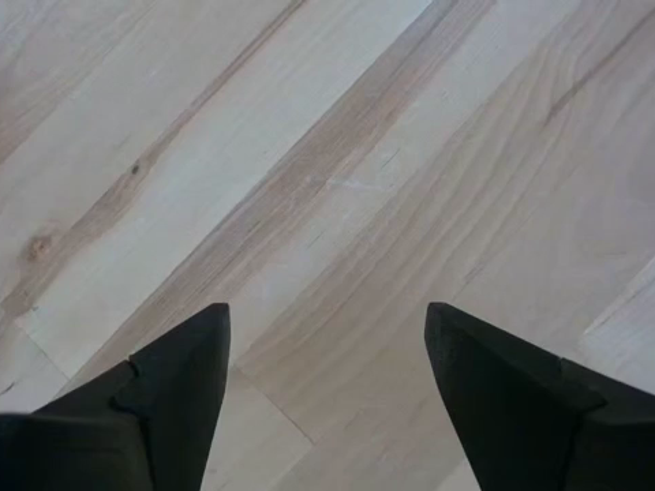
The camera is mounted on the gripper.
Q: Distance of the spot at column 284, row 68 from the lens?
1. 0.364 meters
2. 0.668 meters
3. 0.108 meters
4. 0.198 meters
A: 4.
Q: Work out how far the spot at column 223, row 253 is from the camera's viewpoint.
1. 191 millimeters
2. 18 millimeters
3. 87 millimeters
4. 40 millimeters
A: 1.
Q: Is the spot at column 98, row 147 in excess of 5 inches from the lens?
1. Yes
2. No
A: 1.
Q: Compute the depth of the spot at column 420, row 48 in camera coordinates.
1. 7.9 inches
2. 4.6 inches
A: 1.
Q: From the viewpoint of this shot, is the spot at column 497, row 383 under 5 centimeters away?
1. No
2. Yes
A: 1.
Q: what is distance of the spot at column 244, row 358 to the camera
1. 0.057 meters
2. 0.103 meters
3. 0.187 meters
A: 3.
